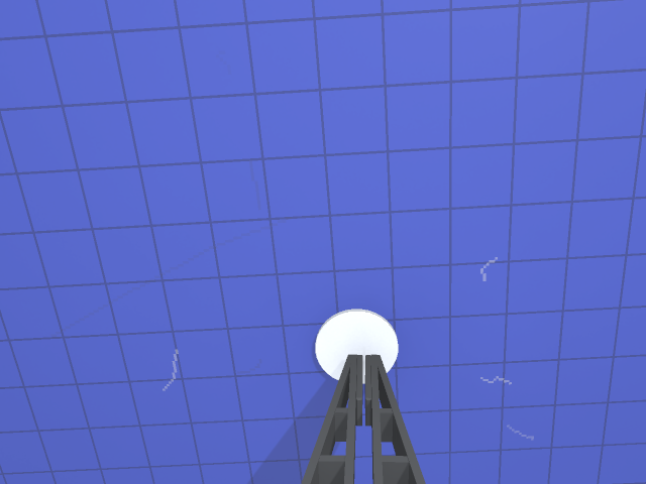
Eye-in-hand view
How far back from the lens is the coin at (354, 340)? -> 5.5 in
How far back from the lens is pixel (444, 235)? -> 5.1 in
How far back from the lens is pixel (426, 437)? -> 5.9 in
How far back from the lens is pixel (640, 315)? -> 5.2 in
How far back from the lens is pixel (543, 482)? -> 6.1 in
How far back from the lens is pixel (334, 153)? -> 4.9 in
